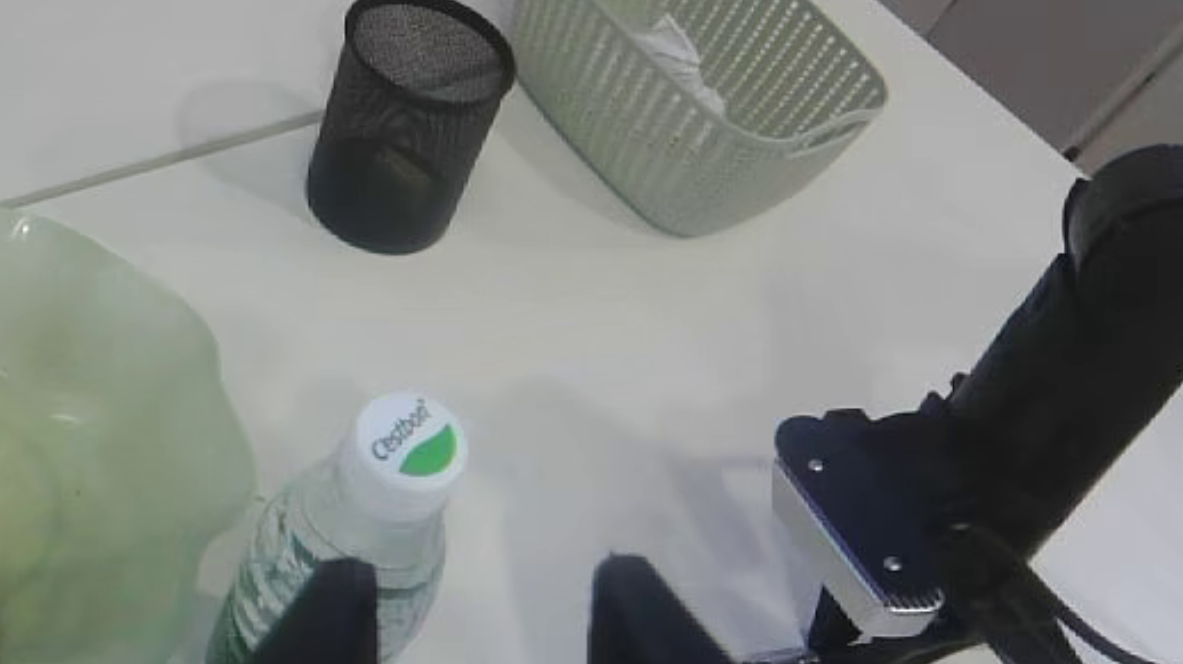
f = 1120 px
If claim one is that the basket at pixel (x=699, y=169) is narrower than the bottle cap at pixel (x=405, y=450) and claim two is that the basket at pixel (x=699, y=169) is wider than the bottle cap at pixel (x=405, y=450), which is accurate, claim two or claim one?
1. claim two
2. claim one
=> 1.
Standing equally far from each, which of the bottle cap at pixel (x=405, y=450) or the basket at pixel (x=699, y=169) would call for the longer focal length to fill the shot?
1. the bottle cap
2. the basket
=> 1.
Which way must the camera pan, left or right, for the wavy green plate at pixel (x=106, y=462) to leave the frame without ever passing the middle?
1. left
2. right
=> 2.
